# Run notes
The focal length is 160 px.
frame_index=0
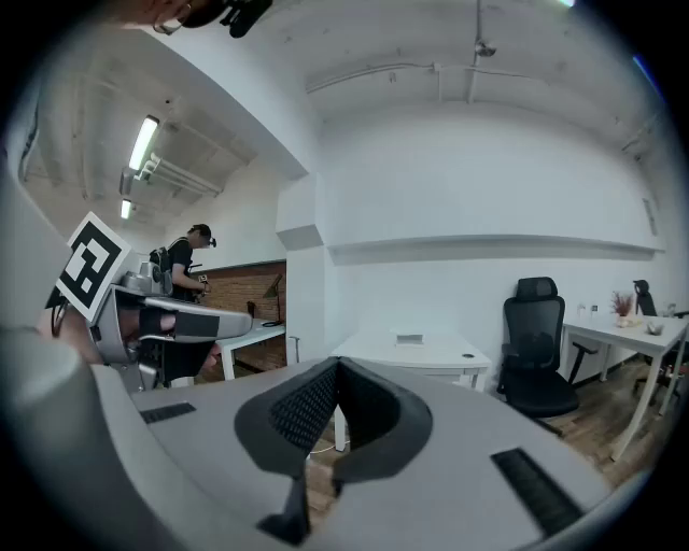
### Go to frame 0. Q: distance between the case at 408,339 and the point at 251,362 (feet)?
6.4

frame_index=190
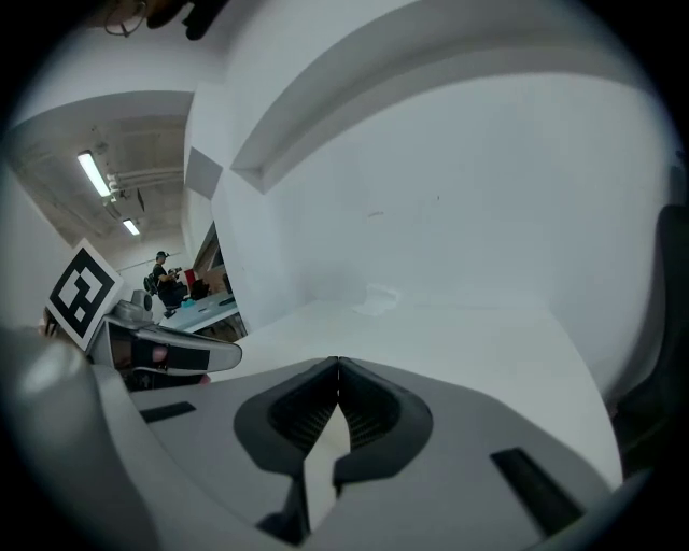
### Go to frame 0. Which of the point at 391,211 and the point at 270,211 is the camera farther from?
point at 270,211

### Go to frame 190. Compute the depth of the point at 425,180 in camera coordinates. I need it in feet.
1.1

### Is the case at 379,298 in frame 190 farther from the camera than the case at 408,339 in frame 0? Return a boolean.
false

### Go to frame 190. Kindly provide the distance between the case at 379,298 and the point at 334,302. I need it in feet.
0.6

